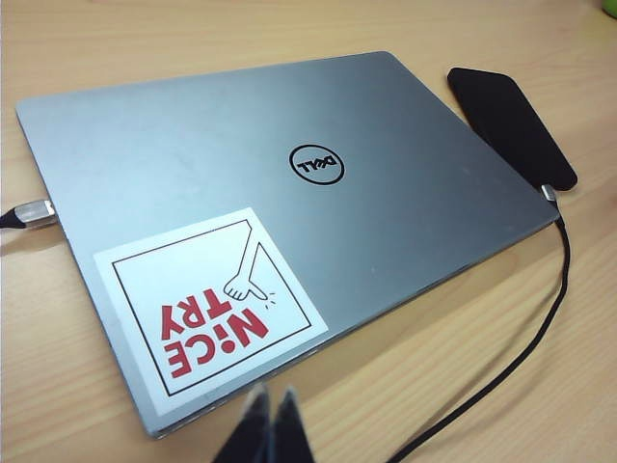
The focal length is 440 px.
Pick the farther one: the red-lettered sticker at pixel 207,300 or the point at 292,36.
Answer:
the point at 292,36
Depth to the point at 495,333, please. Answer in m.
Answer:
0.282 meters
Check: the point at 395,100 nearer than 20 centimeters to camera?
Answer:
no
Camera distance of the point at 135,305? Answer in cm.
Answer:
21.4 centimeters
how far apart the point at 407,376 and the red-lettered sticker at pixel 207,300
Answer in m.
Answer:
0.119 meters
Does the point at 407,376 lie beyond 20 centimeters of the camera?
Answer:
yes
